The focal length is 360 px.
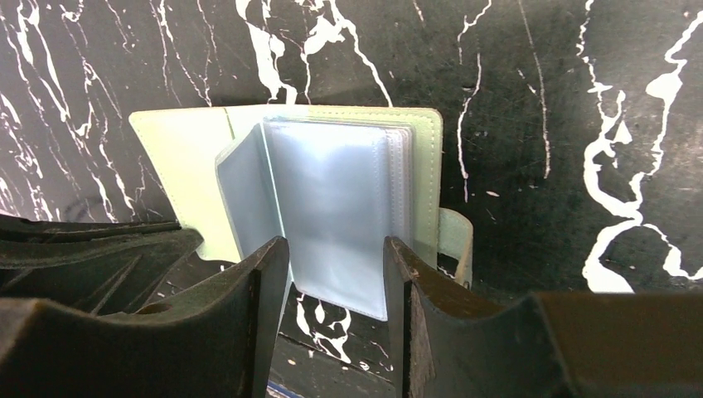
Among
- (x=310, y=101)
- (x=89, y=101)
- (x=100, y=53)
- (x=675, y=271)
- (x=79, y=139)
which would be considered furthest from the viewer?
(x=79, y=139)

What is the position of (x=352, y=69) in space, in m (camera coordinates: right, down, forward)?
(0.000, -0.052, 0.141)

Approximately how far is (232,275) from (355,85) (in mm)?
87

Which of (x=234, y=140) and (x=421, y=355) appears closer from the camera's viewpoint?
(x=421, y=355)

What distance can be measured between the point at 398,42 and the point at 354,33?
1.8 cm

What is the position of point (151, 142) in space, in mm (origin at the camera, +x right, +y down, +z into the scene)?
(-106, -32, 188)

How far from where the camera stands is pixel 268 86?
0.539 feet

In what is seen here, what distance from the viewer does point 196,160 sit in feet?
0.618

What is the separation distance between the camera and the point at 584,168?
117 millimetres

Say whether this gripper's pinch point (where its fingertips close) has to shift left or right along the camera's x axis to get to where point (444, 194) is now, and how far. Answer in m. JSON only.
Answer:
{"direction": "right", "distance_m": 0.045}

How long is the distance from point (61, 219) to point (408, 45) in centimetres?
40.1

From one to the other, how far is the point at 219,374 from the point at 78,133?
283 millimetres

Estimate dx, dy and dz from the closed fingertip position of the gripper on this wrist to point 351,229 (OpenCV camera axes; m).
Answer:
(0.007, -0.006, 0.012)

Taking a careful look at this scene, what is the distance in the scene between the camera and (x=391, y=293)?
0.113m

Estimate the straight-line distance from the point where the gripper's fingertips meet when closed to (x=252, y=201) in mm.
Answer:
46

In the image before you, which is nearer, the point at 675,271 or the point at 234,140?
the point at 675,271

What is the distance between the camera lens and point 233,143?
0.156 meters

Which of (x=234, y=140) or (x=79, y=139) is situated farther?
(x=79, y=139)

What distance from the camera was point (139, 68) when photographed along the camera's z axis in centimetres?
20.2

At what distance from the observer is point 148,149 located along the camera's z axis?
0.192m

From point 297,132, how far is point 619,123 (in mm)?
113

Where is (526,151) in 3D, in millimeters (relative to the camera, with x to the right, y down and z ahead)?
(60, -18, 123)

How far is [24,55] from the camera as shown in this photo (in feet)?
0.841

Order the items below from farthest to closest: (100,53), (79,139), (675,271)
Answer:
1. (79,139)
2. (100,53)
3. (675,271)

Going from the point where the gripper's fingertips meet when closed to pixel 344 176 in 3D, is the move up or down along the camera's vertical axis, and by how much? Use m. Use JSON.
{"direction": "up", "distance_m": 0.029}

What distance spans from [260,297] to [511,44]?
10.7cm

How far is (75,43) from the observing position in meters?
0.221
